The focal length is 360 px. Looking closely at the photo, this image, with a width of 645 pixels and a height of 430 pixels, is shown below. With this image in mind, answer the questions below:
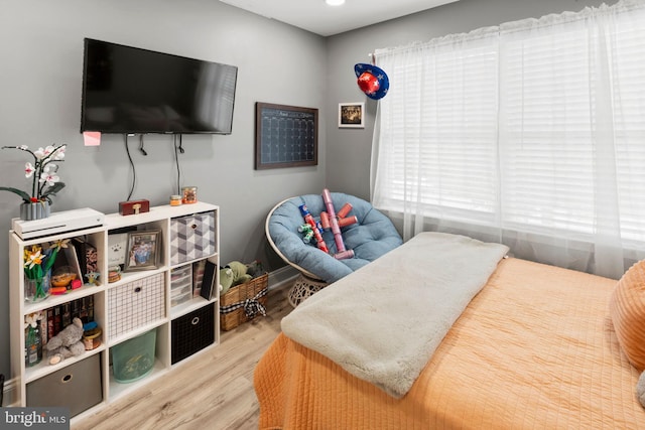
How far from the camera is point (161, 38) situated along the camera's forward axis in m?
2.39

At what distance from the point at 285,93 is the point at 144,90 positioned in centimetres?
144

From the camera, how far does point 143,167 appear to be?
241 centimetres

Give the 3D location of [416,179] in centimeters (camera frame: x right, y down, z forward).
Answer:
(82, -31, 310)

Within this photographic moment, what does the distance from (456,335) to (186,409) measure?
4.82 ft

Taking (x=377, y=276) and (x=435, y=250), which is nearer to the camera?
(x=377, y=276)

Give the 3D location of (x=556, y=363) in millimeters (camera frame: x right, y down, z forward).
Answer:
(879, 556, 1332)

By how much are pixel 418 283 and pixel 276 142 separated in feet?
6.45

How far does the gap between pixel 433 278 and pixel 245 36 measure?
2405 millimetres

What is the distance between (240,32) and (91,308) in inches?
89.9

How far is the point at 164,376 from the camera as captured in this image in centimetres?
220

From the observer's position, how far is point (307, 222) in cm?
315

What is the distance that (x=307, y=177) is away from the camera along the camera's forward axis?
12.1 ft

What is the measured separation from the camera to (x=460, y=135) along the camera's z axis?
2.81 m

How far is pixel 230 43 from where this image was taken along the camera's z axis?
9.25 ft

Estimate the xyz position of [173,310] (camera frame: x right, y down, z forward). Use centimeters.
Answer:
(-96, 62, 229)

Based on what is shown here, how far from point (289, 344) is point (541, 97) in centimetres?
230

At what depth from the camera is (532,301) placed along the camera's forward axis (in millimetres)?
1829

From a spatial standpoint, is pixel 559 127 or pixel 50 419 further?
pixel 559 127

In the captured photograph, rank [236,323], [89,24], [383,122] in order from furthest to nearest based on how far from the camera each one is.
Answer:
[383,122], [236,323], [89,24]

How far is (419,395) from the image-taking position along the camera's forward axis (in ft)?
3.92

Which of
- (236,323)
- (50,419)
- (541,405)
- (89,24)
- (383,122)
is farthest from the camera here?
(383,122)
